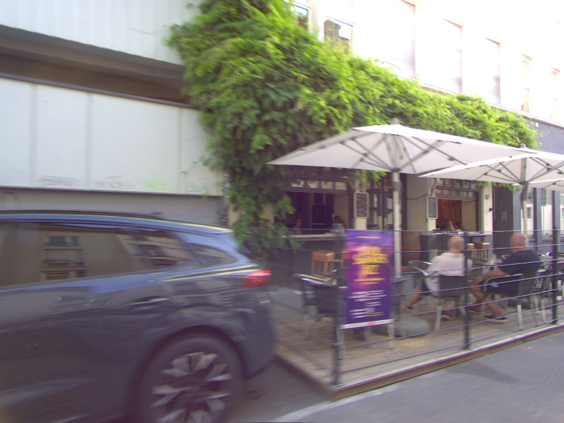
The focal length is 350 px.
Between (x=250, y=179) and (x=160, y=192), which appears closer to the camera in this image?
(x=160, y=192)

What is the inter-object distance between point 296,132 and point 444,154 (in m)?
2.39

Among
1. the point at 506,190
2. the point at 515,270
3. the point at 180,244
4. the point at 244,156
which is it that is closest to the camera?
the point at 180,244

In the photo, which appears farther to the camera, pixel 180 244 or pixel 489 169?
pixel 489 169

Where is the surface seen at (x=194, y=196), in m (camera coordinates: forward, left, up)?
(6.79, 1.71, 0.29)

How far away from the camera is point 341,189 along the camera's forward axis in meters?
8.80

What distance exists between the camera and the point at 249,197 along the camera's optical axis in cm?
705

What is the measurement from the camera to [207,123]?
6.74 meters

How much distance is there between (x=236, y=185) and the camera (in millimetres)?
6923

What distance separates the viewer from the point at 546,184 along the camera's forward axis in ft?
29.0

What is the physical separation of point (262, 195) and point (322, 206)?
1039 centimetres

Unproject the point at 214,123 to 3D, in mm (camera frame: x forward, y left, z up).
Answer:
(6609, 1281, 1607)

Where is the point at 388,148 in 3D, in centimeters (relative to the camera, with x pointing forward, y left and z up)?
(535, -164, 93)

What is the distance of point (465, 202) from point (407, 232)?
3.43m

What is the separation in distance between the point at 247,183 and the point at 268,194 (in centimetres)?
54

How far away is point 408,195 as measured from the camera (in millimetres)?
10678

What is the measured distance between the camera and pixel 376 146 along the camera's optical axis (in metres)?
5.26

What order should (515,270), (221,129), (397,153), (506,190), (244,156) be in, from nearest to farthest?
(515,270), (397,153), (221,129), (244,156), (506,190)

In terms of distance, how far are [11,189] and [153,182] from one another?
6.82 feet

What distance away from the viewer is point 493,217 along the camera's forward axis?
12.9 meters

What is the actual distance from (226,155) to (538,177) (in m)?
6.57

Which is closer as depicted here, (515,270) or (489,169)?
(515,270)

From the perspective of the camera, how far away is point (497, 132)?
1002cm
